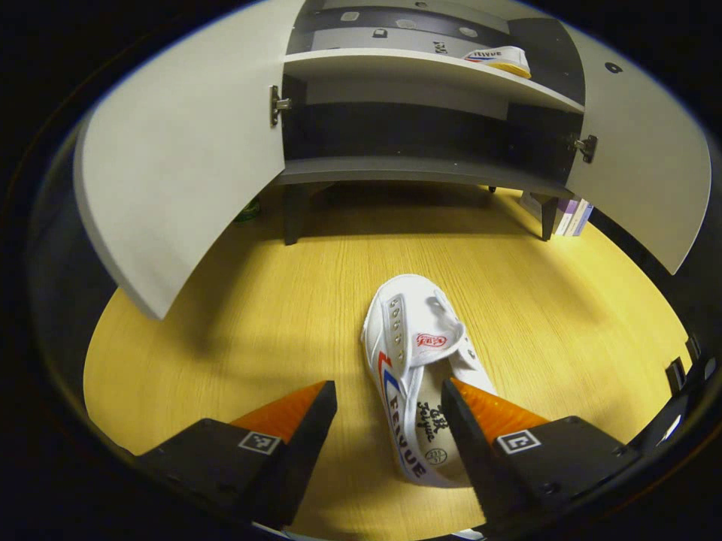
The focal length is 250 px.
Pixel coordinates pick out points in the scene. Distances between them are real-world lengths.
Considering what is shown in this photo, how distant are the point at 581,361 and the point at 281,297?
0.37 m

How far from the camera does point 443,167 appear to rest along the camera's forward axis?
0.938ft

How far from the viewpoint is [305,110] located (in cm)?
41.7

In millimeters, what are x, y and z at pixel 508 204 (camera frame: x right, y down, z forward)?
(348, -182, 475)

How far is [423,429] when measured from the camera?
13.5 cm

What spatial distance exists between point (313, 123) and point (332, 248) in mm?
359

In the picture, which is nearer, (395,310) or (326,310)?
(395,310)

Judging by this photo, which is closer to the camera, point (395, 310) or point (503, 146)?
point (395, 310)

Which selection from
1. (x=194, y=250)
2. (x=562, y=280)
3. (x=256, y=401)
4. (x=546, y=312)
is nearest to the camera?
(x=194, y=250)

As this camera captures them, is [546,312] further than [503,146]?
No

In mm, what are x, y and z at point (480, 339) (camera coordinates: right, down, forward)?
(123, 82, 218)

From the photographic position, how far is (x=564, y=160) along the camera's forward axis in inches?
10.19

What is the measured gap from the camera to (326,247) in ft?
1.12

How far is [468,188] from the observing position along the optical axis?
0.54 m

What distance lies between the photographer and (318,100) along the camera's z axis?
0.41 metres

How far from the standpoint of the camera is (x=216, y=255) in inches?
13.11

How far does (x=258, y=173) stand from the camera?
197 mm

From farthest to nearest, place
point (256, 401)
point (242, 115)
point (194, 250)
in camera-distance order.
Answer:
point (256, 401) > point (242, 115) > point (194, 250)

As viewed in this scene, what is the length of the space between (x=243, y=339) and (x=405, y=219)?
325 mm

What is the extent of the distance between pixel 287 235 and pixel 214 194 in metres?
0.21

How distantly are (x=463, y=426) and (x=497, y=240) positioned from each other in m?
0.36

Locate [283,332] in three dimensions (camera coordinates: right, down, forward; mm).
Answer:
(-82, 72, 233)

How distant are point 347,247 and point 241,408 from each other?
26.9 cm
